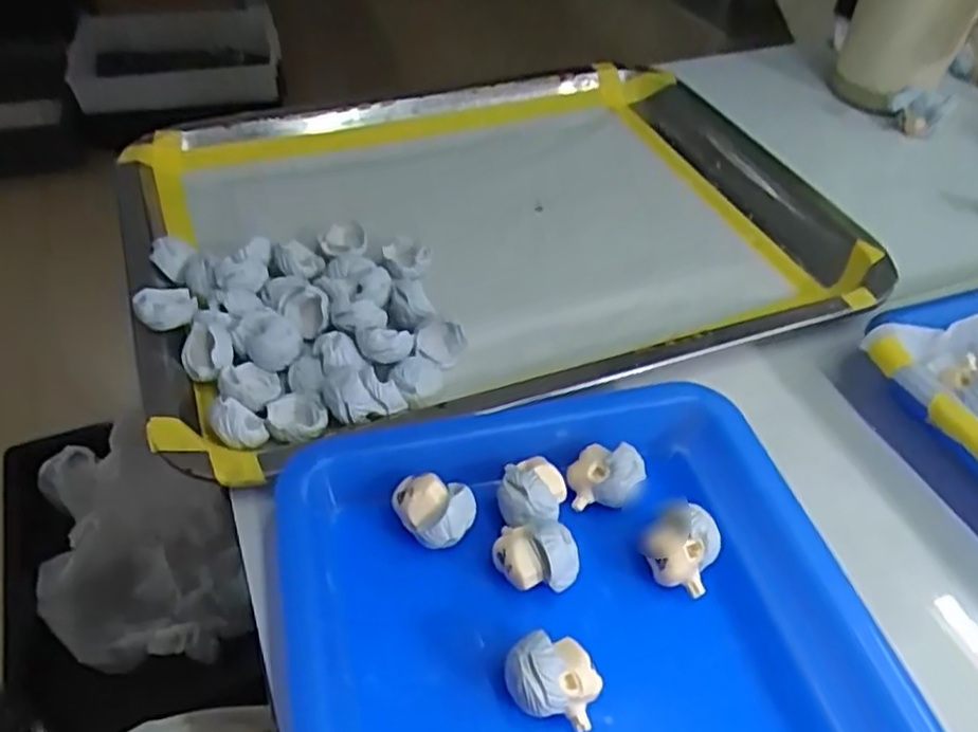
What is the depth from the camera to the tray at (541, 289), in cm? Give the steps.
Opposite edges: (140, 396), (889, 254)
Actual span across the line of sight ≈ 42.4 cm
Span in pixels = sqrt((889 - 140)^2 + (396 - 254)^2) = 762 px
Focal length ≈ 740 px
Depth = focal length * actual span / span in pixels = 740 * 42.4 / 762 = 41.2 cm
